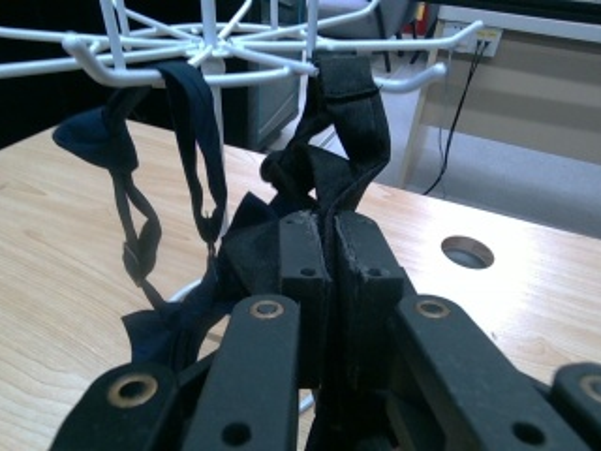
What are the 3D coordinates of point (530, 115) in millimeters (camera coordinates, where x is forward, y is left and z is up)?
(1314, -735, 352)

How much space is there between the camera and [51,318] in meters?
0.30

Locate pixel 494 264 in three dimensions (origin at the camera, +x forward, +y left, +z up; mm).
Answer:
(384, -181, -36)

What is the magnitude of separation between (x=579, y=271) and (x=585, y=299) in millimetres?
39

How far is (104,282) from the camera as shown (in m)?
0.33

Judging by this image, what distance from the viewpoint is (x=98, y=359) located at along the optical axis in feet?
0.90

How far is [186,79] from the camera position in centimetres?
12.8

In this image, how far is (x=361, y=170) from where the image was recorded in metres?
0.14

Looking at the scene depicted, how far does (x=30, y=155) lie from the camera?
48.7cm

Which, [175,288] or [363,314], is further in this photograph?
[175,288]

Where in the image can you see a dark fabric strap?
(337, 160)

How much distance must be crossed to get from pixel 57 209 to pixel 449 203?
41.6 cm

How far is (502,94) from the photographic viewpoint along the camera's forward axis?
130.2cm

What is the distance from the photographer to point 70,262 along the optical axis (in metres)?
0.34

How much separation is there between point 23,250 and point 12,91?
1036 mm

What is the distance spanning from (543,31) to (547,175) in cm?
88.4

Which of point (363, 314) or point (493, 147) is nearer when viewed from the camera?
point (363, 314)

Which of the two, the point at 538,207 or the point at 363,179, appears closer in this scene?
the point at 363,179
